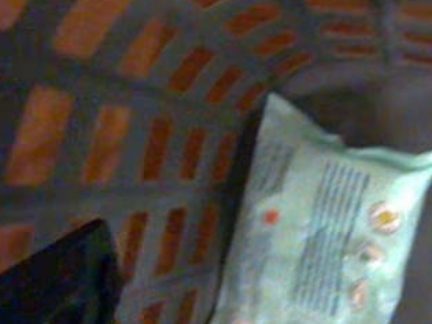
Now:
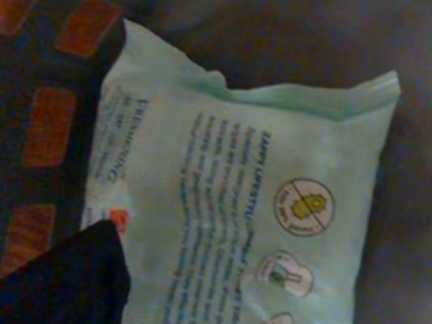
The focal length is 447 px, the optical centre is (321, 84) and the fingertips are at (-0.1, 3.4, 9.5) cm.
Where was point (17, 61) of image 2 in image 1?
[218, 119]
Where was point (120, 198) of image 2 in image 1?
[274, 203]
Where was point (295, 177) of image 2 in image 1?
[381, 201]
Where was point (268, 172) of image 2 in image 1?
[366, 196]
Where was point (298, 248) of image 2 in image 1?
[377, 241]
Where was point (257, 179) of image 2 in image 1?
[360, 199]
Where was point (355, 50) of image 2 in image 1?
[411, 126]
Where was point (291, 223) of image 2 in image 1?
[375, 226]
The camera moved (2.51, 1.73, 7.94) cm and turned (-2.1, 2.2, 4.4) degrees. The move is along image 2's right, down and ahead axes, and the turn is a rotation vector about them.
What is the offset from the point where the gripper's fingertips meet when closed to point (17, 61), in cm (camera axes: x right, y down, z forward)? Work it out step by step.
In image 1: (218, 119)
Lens distortion: small
Corrected for the turn = (218, 119) rotated by (2.1, -2.2, -4.4) degrees = (202, 111)
Parallax in x = 202 - 17 = 185 px
Pixels from centre = 202 - 321 = -119 px
Depth = (focal length · move right - pixels from centre · move ahead) / parallax = (447 · 2.51 - (-119) · 7.94) / 185 = (1121.97 - (-944.86)) / 185 = 2066.83 / 185 = 11.2 cm
Right of the camera ≈ -7.8 cm
Down from the camera ≈ -0.6 cm
Offset = (right, down, depth) - fingertips = (-7.8, -0.6, 11.2) - (-0.1, 3.4, 9.5) = (-7.7, -4.0, 1.7) cm
Between the fingers? no
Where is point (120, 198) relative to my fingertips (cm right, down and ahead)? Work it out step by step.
In image 1: (274, 203)
Lens distortion: small
Corrected for the turn = (274, 203) rotated by (2.1, -2.2, -4.4) degrees = (266, 190)
Parallax in x = 266 - 120 = 146 px
Pixels from centre = 266 - 321 = -55 px
Depth = (focal length · move right - pixels from centre · move ahead) / parallax = (447 · 2.51 - (-55) · 7.94) / 146 = (1121.97 - (-436.7)) / 146 = 1558.67 / 146 = 10.7 cm
Right of the camera = (x - centre x) · depth / focal length = (120 - 321) · 10.7 / 447 = -4.8 cm
Down from the camera = (y - centre y) · depth / focal length = (198 - 84) · 10.7 / 447 = 2.7 cm
Offset = (right, down, depth) - fingertips = (-4.8, 2.7, 10.7) - (-0.1, 3.4, 9.5) = (-4.7, -0.7, 1.2) cm
Between the fingers? maybe
